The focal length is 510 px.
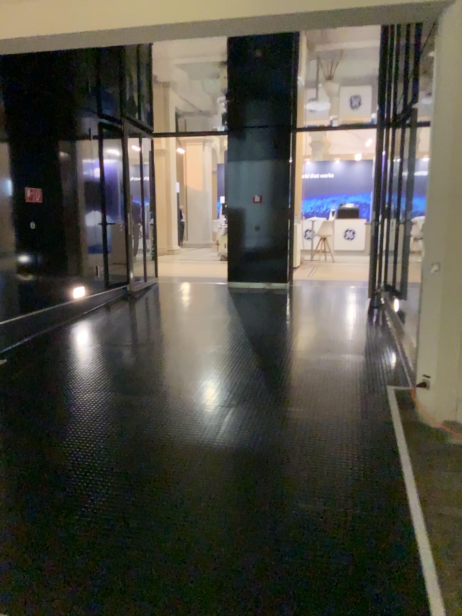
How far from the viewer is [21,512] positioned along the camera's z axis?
2.56 m

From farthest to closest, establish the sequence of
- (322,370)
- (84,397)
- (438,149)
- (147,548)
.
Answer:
(322,370), (84,397), (438,149), (147,548)

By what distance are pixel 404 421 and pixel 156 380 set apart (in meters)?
2.05

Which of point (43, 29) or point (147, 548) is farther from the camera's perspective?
point (43, 29)

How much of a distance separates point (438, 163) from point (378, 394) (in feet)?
5.94

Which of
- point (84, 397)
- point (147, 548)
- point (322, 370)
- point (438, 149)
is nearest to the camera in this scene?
point (147, 548)

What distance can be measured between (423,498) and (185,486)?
1.34 meters

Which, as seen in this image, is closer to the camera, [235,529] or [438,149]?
[235,529]

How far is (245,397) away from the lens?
402 cm

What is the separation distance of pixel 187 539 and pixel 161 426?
4.10 ft

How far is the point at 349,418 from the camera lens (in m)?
3.63

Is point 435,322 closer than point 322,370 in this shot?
Yes

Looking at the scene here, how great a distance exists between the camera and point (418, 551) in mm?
2305

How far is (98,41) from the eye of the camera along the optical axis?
13.4ft

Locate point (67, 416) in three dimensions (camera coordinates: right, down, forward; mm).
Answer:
(-1188, 840, 3701)

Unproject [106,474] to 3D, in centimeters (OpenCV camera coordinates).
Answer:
(-72, 100, 294)

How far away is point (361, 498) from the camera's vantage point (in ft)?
8.82

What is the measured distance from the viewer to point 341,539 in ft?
7.78

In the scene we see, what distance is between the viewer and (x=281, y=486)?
2.79 metres

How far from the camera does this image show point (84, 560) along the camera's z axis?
2.26 meters

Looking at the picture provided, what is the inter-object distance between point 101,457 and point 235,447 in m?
0.84

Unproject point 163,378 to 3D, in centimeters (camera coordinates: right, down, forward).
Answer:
(-58, 67, 444)

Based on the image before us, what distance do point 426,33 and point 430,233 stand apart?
1446 mm
